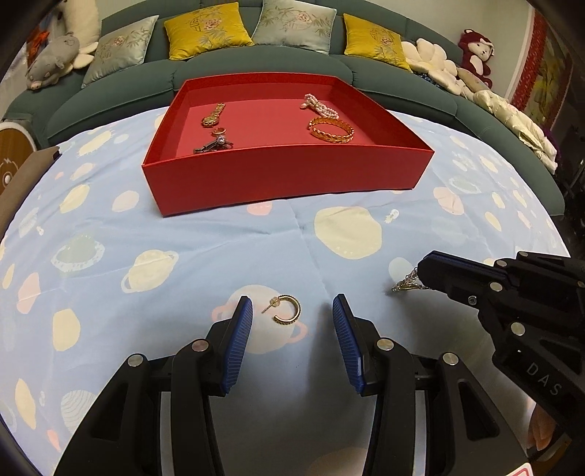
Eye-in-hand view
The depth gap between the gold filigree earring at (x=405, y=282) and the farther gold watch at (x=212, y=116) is 0.120 m.
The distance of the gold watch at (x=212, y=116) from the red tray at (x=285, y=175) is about 0.181 m.
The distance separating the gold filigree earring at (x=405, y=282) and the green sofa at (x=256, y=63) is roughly 0.884 m.
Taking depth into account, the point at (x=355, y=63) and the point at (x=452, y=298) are 1.096 m apart.
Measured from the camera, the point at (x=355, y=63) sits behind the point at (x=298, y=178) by 0.591 m.
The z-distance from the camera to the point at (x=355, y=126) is 0.276 m.
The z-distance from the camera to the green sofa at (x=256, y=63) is 0.629 m.
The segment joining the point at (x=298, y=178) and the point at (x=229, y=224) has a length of 0.060 m.
